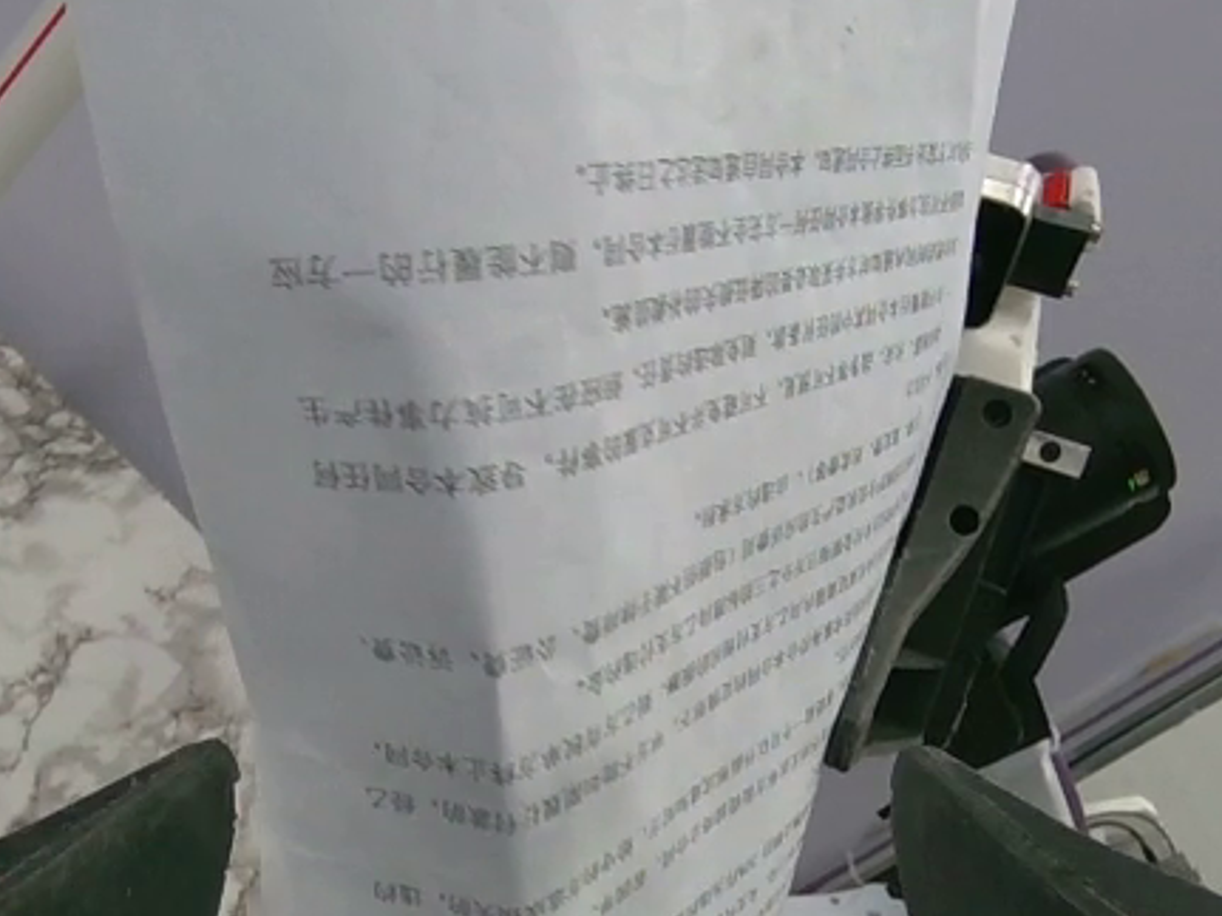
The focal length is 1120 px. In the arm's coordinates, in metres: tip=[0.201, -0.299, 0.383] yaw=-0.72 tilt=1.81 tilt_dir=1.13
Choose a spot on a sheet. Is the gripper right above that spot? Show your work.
Sheet: pixel (548, 253)
Where the gripper would land: below the picture
Offset right in the picture ≈ -0.051 m
Offset up in the picture ≈ -0.014 m, after correcting for the viewing angle (in raw pixels, the point is above the landing spot)
Picture right, in the arm's axes = (cos(yaw), sin(yaw)) = (cos(-0.72), sin(-0.72)) = (0.752, -0.659)
Picture up, in the arm's axes = (-sin(yaw), cos(yaw)) = (0.659, 0.752)
Move = offset right × picture right + offset up × picture up = -0.051 × (0.752, -0.659) + (-0.014) × (0.659, 0.752) = (-0.048, 0.023) m
Goal = tip + move = (0.201, -0.299) + (-0.048, 0.023) = (0.153, -0.276) m
Distance to move = √((-0.048)² + 0.023²) = 0.053 m
Lined up (within 0.02 m)? 0.053 ≥ 0.02, so no
